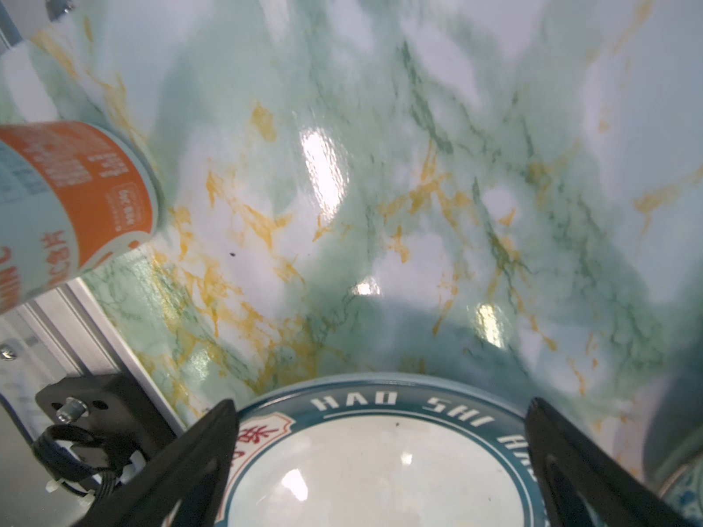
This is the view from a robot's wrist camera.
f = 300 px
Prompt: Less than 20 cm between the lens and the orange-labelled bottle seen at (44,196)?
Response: Yep.

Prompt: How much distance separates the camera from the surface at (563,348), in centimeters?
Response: Depth: 9.8 cm.

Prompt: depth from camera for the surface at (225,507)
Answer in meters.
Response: It's 0.167 m away.

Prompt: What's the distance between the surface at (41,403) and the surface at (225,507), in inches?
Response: Best guess: 4.3 in.

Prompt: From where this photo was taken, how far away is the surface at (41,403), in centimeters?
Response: Close to 17.4 cm.

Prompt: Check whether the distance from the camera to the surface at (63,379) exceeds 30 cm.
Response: Nope.

